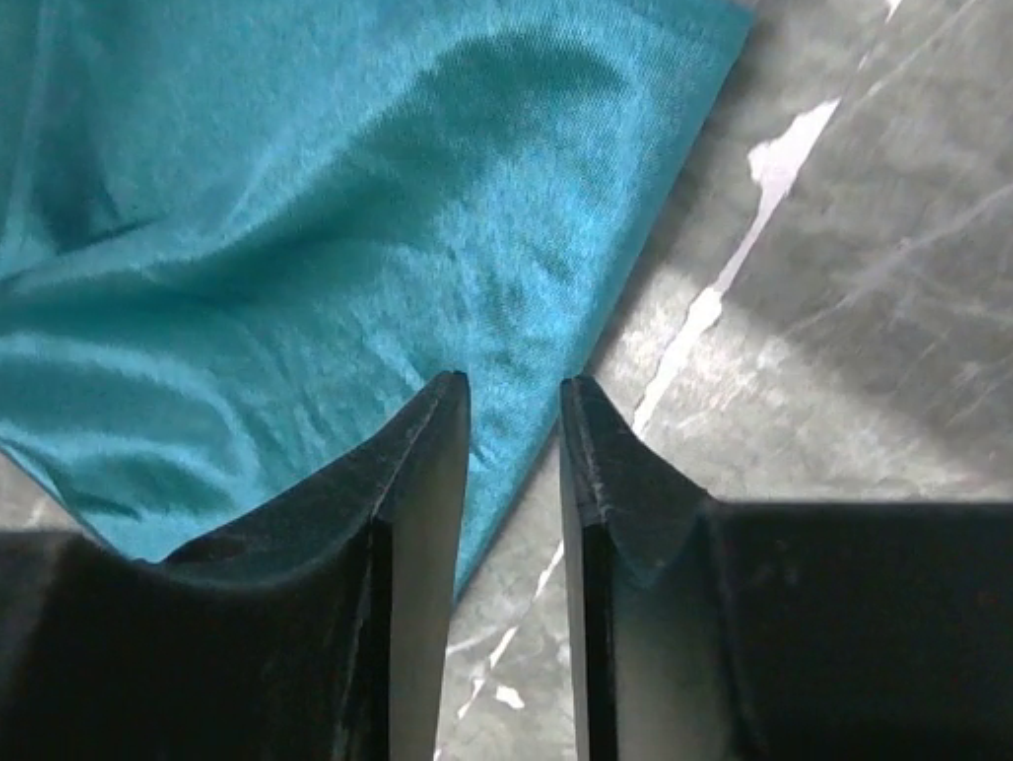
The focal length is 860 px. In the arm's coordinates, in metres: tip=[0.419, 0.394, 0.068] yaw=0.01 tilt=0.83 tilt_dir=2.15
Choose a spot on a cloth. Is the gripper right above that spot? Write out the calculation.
Cloth: pixel (332, 89)
Spot straight below the gripper: (637, 328)
Error right in the picture ≈ -0.072 m
Error up in the picture ≈ 0.053 m
Picture right, in the arm's axes = (cos(yaw), sin(yaw)) = (cos(0.01), sin(0.01)) = (1.000, 0.010)
Picture up, in the arm's axes = (-sin(yaw), cos(yaw)) = (-0.010, 1.000)
Move = error right × picture right + error up × picture up = -0.072 × (1.000, 0.010) + 0.053 × (-0.010, 1.000) = (-0.073, 0.052) m
Target = tip + move = (0.419, 0.394) + (-0.073, 0.052) = (0.346, 0.446) m
Length of the move = √((-0.073)² + 0.052²) = 0.090 m
Lined up (within 0.02 m)? 0.090 ≥ 0.02, so no
